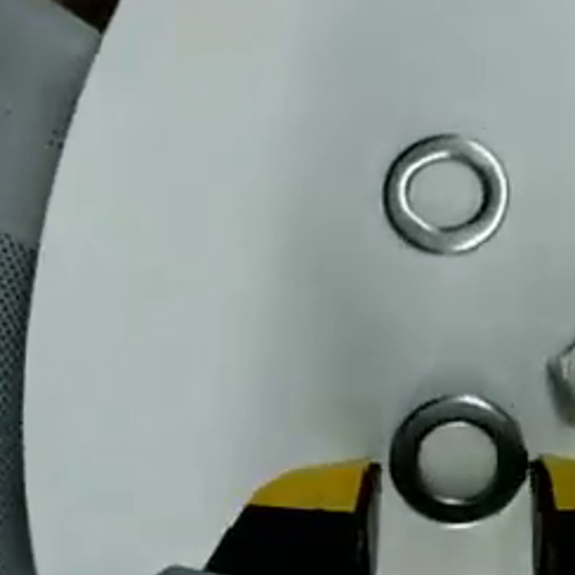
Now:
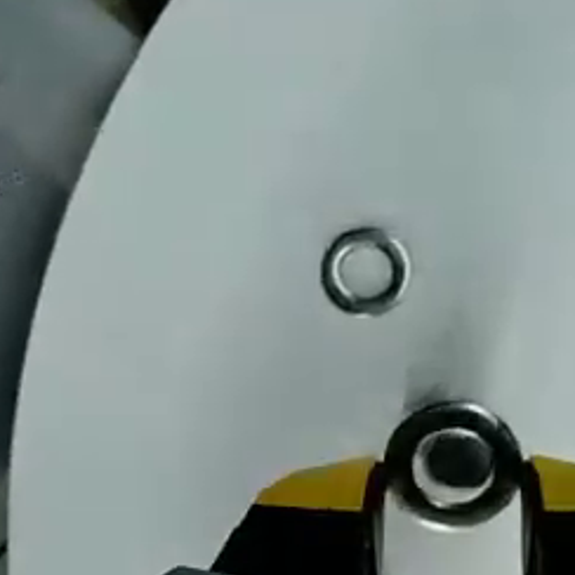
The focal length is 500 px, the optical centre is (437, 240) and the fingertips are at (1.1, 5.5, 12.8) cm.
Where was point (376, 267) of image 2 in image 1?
[454, 186]
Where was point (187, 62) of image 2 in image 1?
[159, 28]
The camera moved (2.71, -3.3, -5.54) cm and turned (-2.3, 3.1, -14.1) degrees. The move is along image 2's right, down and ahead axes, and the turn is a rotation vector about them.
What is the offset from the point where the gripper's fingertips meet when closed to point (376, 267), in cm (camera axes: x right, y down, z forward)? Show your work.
Match in image 1: (454, 186)
Lens distortion: small
Without the rotation = (454, 186) rotated by (2.3, -3.1, 14.1) degrees = (442, 168)
Disparity in y = 168 - 267 = -99 px
Pixels from centre = 168 - 240 = -72 px
Depth = (focal length * move down - pixels from centre * move ahead) / disparity = (500 * (-3.3) - (-72) * (-5.54)) / (-99) = (-1650 - 398.88) / (-99) = -2048.88 / (-99) = 20.7 cm
Right of the camera = (x - centre x) * depth / focal length = (376 - 437) * 20.7 / 500 = -2.5 cm
Down from the camera = (y - centre y) * depth / focal length = (267 - 240) * 20.7 / 500 = 1.1 cm
From the fingertips = (right, down, depth) - fingertips = (-2.5, 1.1, 20.7) - (1.1, 5.5, 12.8) = (-3.6, -4.4, 7.9) cm
Between the fingers? no
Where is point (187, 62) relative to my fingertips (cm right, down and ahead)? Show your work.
Match in image 1: (159, 28)
Lens distortion: too large to triangulate
Estimated depth ≈ 21.7 cm
Right of the camera ≈ -12.6 cm
Down from the camera ≈ -9.0 cm
From the fingertips = (right, down, depth) - fingertips = (-12.6, -9.0, 21.7) - (1.1, 5.5, 12.8) = (-13.7, -14.5, 8.9) cm
Between the fingers? no
